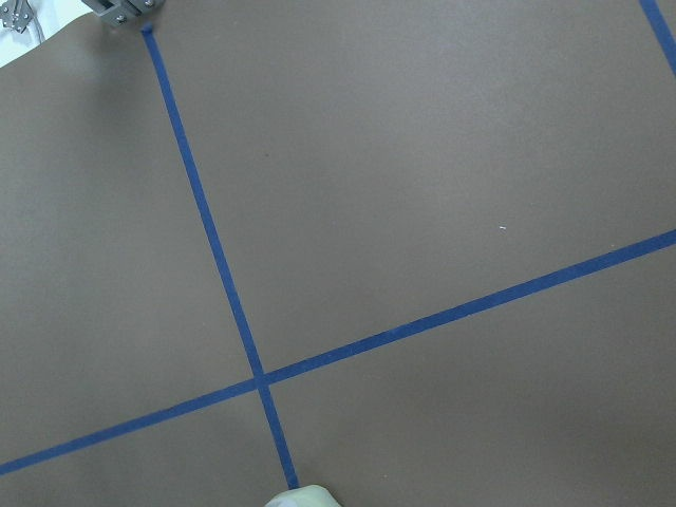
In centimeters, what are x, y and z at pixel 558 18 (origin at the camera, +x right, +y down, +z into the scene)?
(17.5, -18.5, 38.6)

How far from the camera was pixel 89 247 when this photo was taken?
1.573 ft

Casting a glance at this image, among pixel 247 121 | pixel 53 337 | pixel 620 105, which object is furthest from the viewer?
pixel 53 337

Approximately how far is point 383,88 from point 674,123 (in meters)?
0.22

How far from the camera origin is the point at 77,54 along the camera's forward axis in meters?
0.50

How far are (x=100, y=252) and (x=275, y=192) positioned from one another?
188 millimetres

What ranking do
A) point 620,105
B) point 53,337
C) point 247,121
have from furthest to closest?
point 53,337 → point 247,121 → point 620,105

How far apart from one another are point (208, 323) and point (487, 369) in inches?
9.59

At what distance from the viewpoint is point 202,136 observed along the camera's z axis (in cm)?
45.7

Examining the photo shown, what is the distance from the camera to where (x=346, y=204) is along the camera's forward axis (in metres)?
0.42

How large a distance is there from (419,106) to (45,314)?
413 mm

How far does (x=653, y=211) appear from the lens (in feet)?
1.18

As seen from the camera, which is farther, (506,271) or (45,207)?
(45,207)

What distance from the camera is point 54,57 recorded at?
19.90 inches

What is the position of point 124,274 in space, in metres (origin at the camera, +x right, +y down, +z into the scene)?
(-0.205, 0.022, 0.468)

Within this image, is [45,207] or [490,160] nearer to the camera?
[490,160]

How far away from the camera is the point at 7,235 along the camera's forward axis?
505 mm

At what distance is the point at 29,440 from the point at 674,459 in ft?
1.85

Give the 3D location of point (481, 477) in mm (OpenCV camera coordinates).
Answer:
(110, 175, 376)

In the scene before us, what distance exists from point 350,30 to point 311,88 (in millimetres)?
61

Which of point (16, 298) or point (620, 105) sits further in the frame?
point (16, 298)

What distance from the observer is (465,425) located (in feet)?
1.25

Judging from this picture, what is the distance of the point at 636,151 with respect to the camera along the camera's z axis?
0.36m
